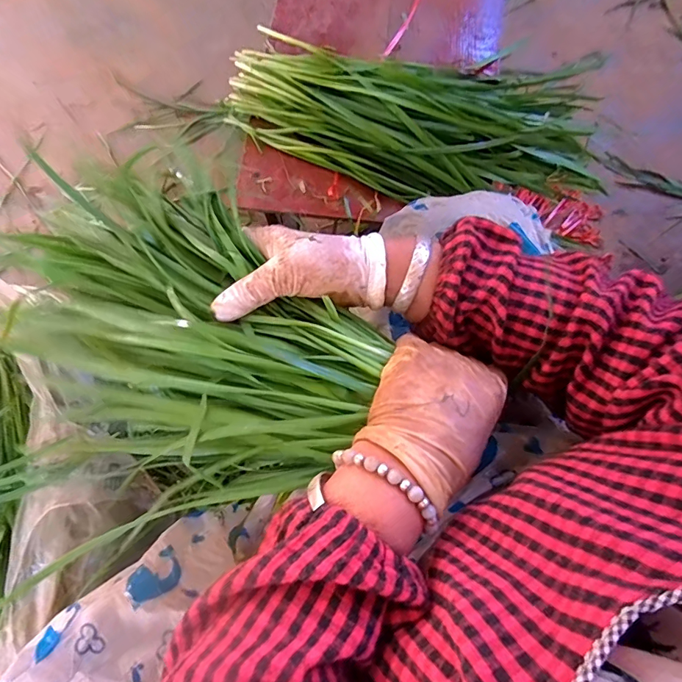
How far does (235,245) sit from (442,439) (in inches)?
7.92

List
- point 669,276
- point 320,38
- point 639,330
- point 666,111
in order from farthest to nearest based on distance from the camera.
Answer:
point 666,111 > point 669,276 > point 320,38 > point 639,330

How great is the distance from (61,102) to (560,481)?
120.9 cm

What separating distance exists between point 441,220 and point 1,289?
52.9 centimetres

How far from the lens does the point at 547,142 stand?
0.580 meters

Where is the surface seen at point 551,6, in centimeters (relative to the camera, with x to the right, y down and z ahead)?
(50.5, -80.1, 106.5)

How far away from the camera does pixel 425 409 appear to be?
0.281m

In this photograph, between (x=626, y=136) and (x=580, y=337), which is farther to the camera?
(x=626, y=136)

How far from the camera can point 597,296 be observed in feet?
0.957

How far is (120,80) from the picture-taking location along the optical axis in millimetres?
1010

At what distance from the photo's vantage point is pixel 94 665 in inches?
15.32

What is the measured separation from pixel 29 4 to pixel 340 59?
3.219 ft

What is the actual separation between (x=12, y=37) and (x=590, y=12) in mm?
1355

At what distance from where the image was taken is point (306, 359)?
1.026ft

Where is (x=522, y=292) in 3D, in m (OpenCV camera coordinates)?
(0.127, -0.033, 0.309)

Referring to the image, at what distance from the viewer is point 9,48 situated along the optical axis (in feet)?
3.364

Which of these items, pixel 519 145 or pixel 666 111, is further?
pixel 666 111

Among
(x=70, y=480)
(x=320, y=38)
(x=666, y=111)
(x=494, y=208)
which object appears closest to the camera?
(x=494, y=208)

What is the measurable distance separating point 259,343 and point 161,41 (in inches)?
42.81

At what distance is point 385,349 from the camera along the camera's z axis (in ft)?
1.061

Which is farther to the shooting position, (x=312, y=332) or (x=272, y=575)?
(x=312, y=332)

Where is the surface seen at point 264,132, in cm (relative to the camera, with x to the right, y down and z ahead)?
(-10.1, -27.5, 58.5)

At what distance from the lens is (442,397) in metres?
0.285
